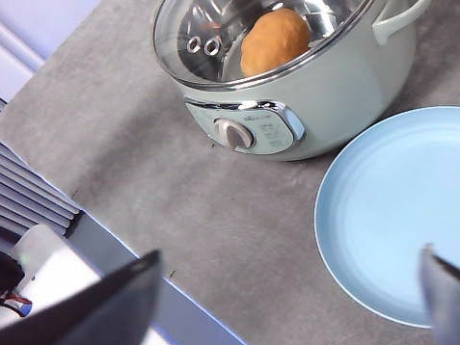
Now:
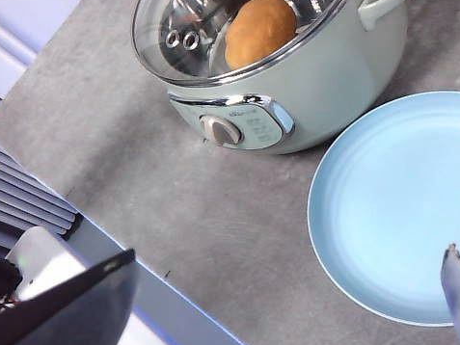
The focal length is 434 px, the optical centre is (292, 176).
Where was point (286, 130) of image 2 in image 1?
[298, 137]
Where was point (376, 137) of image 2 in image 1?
[383, 148]
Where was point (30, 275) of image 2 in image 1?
[32, 271]
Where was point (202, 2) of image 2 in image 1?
[221, 11]
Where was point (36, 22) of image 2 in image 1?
[43, 28]
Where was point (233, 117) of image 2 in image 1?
[247, 121]
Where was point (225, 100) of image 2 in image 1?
[239, 105]
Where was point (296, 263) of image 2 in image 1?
[301, 266]
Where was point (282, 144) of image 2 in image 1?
[291, 150]
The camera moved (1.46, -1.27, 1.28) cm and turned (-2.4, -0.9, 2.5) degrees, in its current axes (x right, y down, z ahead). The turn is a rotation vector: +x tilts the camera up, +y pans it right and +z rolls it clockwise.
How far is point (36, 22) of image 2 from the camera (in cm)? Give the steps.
In image 1: (43, 28)
Lens distortion: small
Corrected for the turn = (43, 28) rotated by (2.4, 0.9, -2.5) degrees = (42, 20)
Parallax in x = 42 - 36 = 6 px, too small to triangulate
Depth ≈ 144.6 cm
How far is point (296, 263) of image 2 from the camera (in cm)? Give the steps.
In image 1: (301, 266)
Lens distortion: small
Corrected for the turn = (301, 266) rotated by (2.4, 0.9, -2.5) degrees = (311, 247)
Parallax in y = 247 - 263 = -16 px
Pixels from centre = 247 - 176 = 71 px
Depth = (focal length * move down - pixels from centre * move ahead) / parallax = (434 * (-1.27) - 71 * 1.28) / (-16) = (-551.18 - 90.88) / (-16) = -642.06 / (-16) = 40.1 cm
